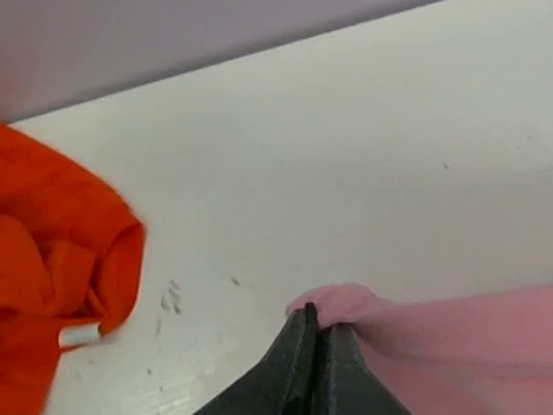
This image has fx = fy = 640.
Compute the depth of point (383, 46) in camera coordinates.

From the look of it, point (383, 46) is 55.5 centimeters from the camera.

Tell me how far into the scene point (298, 261) sits, measured from the camera.

From the look of it, point (298, 261) is 49.7 centimeters from the camera.

Find which of point (124, 23) and point (319, 26) lies farther from the camera.

In terms of distance to the camera, between point (124, 23) and point (319, 26) the larger belongs to point (319, 26).

